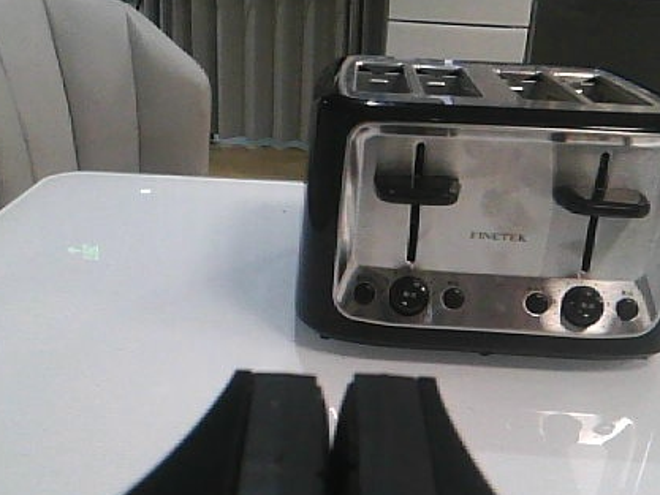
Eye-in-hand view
Distance of the point at (190,336) from the lens? Answer in millimetres. No need to be exact.
Roughly 553mm
Is the point at (323,291) further back in the scene than the point at (152,212)?
No
Is the camera more than 1300mm away from the point at (386,340)?
No
I want the one farther from the camera, the point at (189,151) or the point at (481,171).
The point at (189,151)
Quick one: depth of the point at (630,405)? Answer in millimetres. No need to be exact.
Roughly 492mm
What's the as-the-crow-flies distance from the point at (323,291) to the point at (189,151)? Answer in millimetres. No need to be exact.
Roughly 1193mm
